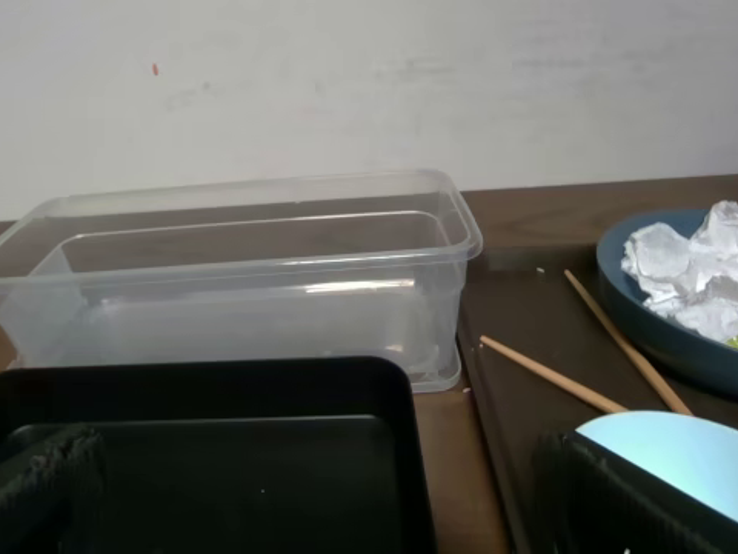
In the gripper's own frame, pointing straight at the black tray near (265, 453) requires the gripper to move down.
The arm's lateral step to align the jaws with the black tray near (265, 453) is 3 centimeters to the left.
